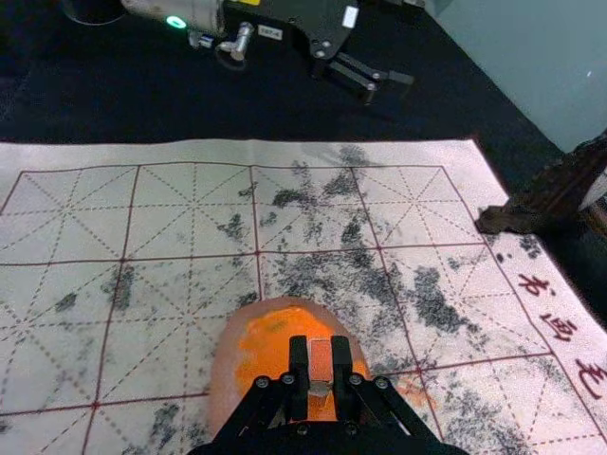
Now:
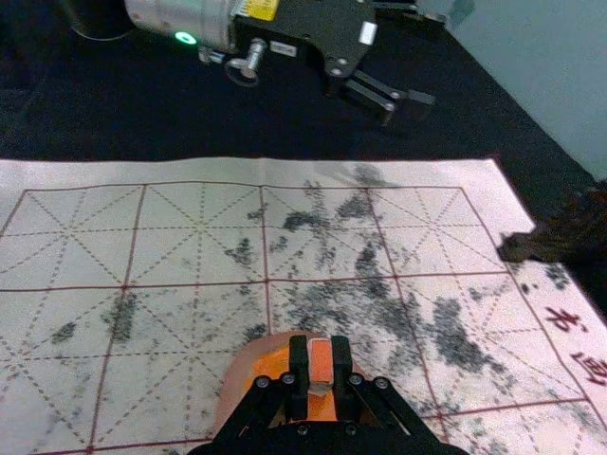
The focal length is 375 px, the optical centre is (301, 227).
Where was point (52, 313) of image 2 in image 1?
[54, 284]
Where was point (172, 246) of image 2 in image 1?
[166, 223]
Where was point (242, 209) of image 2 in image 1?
[232, 187]
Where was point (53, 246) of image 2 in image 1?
[52, 224]
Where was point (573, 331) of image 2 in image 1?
[542, 295]
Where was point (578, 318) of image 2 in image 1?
[547, 283]
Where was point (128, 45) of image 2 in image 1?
[117, 31]
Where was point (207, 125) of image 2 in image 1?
[197, 109]
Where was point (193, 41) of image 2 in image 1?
[184, 25]
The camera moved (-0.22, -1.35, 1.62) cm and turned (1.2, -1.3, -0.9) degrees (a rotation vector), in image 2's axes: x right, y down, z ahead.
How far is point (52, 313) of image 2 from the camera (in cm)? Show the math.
Match in image 1: (54, 284)
Lens distortion: small
Corrected for the turn = (54, 284) rotated by (-1.2, 1.3, 0.9) degrees = (64, 287)
Disparity in y = 287 - 313 = -26 px
Pixels from centre = 287 - 227 = 60 px
Depth = (focal length × move down - pixels from centre × move ahead) / disparity = (375 × (-1.35) - 60 × 1.62) / (-26) = (-506.25 - 97.2) / (-26) = -603.45 / (-26) = 23.2 cm
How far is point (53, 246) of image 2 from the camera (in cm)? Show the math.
Match in image 1: (52, 224)
Lens distortion: small
Corrected for the turn = (52, 224) rotated by (-1.2, 1.3, 0.9) degrees = (64, 228)
Disparity in y = 228 - 246 = -18 px
Pixels from centre = 228 - 227 = 1 px
Depth = (focal length × move down - pixels from centre × move ahead) / disparity = (375 × (-1.35) - 1 × 1.62) / (-18) = (-506.25 - 1.62) / (-18) = -507.87 / (-18) = 28.2 cm
